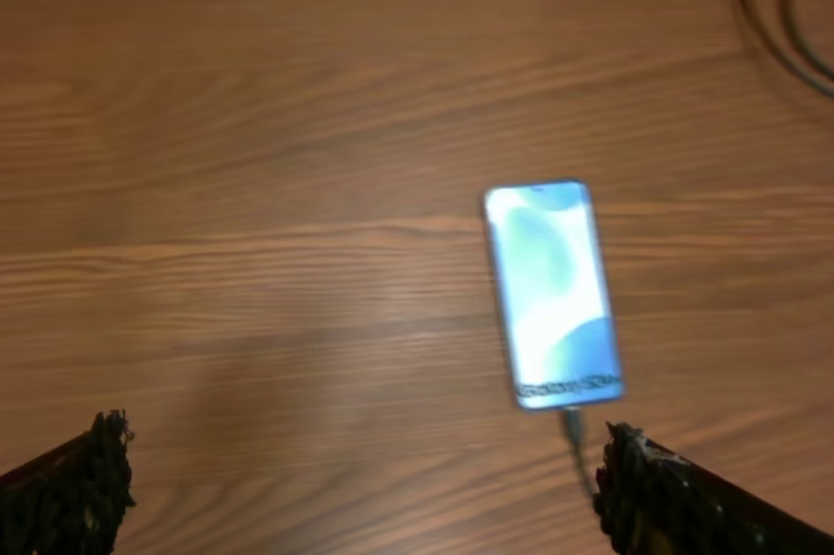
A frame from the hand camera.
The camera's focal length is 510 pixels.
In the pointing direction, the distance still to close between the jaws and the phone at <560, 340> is 8.7 inches.
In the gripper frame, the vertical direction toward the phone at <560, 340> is down.
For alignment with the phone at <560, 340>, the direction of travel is right.
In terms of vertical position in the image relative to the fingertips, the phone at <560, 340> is further up.
